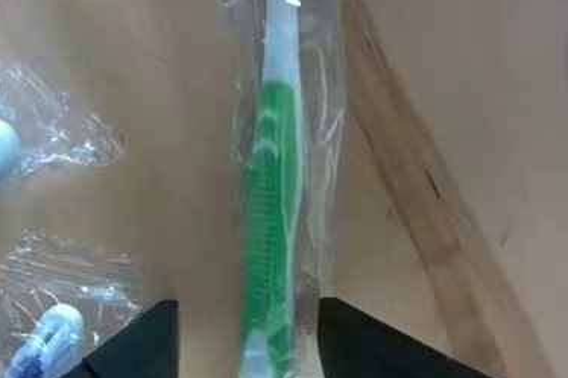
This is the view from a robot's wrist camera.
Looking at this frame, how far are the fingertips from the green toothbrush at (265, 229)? 1.0in in a straight line.
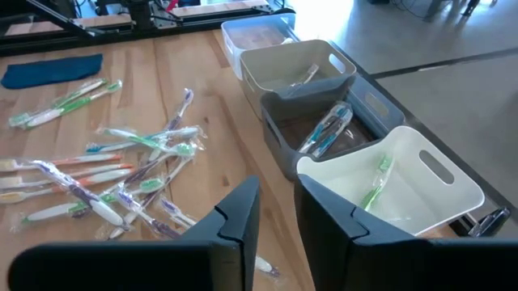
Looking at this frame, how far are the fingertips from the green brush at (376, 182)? 12.9in in a straight line.
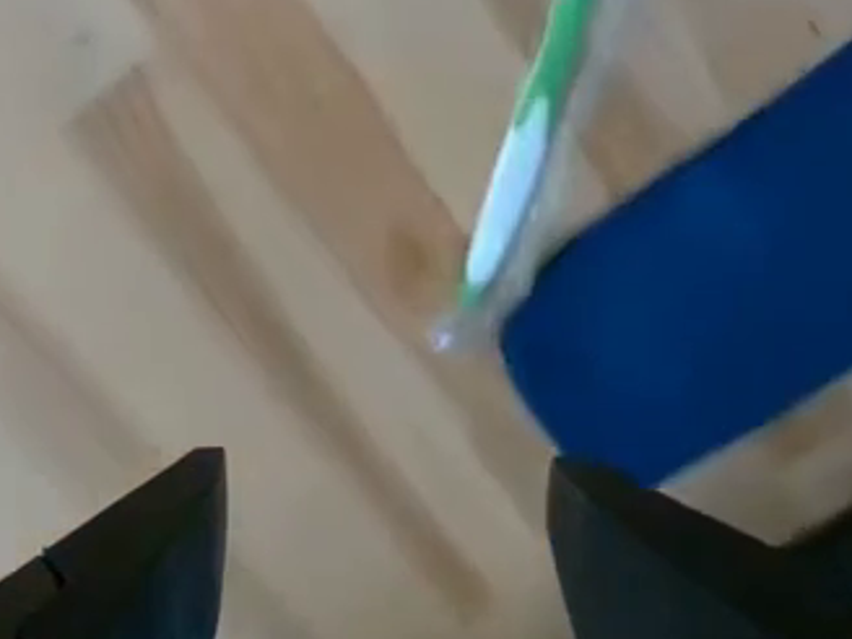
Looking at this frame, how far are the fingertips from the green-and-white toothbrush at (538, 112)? 7.7in in a straight line.
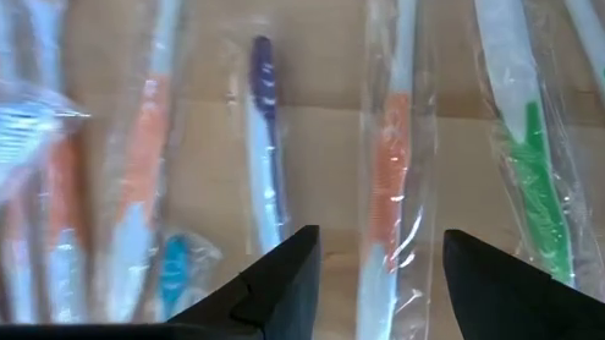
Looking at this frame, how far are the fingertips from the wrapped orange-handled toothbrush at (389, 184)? 1.1in in a straight line.
